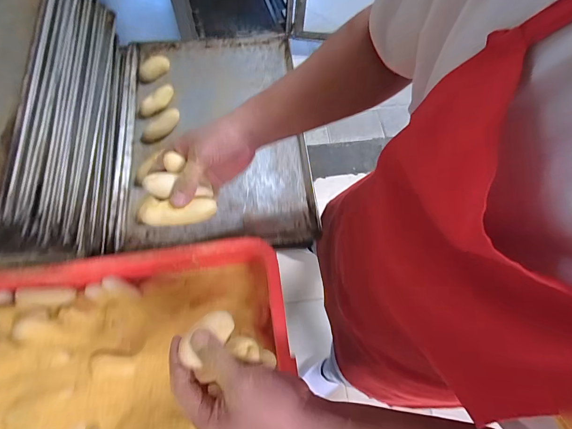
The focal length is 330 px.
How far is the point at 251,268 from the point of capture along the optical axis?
1.745 feet

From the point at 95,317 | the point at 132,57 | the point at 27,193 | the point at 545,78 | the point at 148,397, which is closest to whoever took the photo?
the point at 545,78

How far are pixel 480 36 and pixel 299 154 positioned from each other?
41.3 centimetres

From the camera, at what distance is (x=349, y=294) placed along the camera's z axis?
435 millimetres

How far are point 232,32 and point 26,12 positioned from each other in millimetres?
1634

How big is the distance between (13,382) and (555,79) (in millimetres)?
588

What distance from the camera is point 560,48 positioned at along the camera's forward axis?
0.511 feet

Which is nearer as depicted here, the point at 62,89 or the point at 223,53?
the point at 62,89

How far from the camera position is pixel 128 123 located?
618 millimetres

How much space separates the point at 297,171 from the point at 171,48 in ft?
1.299

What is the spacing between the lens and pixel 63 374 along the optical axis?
417 mm

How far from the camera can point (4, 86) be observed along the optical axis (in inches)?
14.78

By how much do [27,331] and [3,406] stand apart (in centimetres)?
8.7

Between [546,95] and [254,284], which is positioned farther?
[254,284]

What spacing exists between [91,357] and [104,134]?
0.352m

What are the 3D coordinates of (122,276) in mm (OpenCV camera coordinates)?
(-244, 92, 480)

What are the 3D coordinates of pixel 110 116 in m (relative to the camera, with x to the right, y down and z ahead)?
(-0.320, -0.178, 0.586)

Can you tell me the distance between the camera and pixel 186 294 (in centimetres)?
50.5

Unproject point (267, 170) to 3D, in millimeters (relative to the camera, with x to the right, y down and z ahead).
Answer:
(-35, -80, 591)

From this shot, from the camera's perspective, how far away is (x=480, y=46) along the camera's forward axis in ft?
0.625

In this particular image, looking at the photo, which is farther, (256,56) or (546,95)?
(256,56)

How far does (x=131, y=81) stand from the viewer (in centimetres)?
64.8

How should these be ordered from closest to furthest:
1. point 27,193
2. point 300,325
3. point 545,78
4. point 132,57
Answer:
point 545,78
point 27,193
point 132,57
point 300,325
